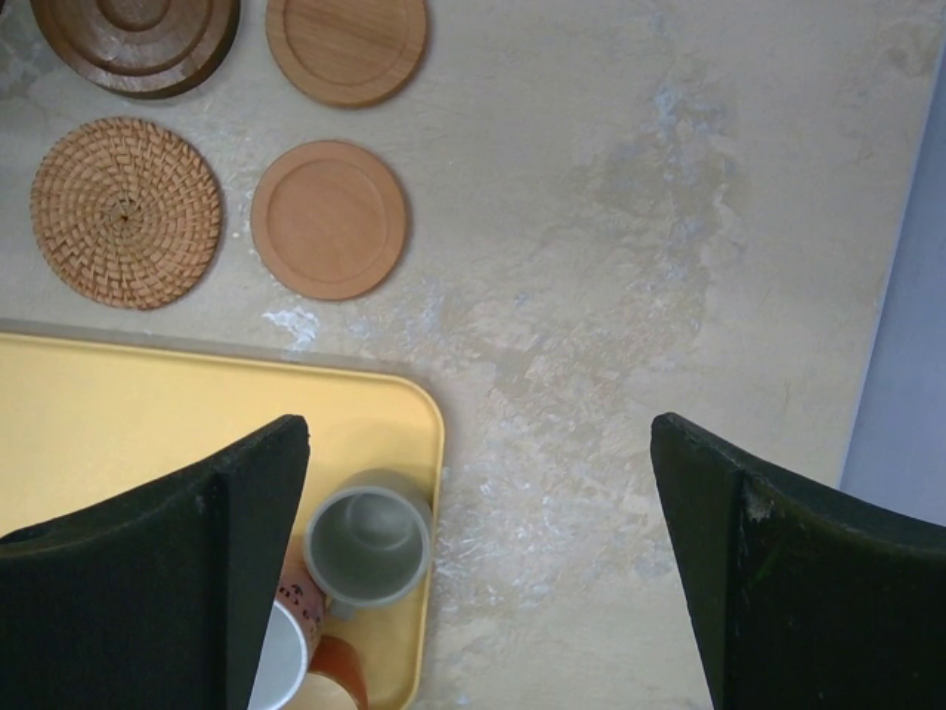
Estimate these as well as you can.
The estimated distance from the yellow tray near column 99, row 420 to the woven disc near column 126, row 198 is 0.132 meters.
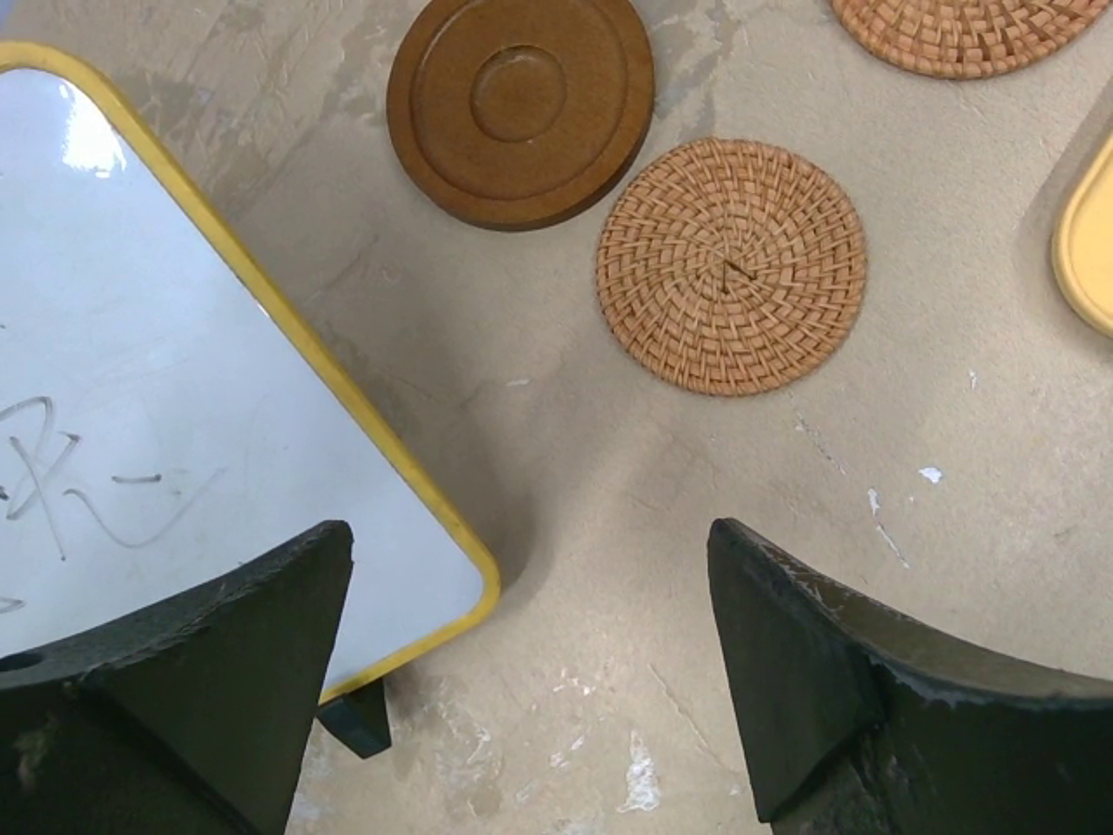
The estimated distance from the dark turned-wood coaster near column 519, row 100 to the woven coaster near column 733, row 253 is 0.107 meters.
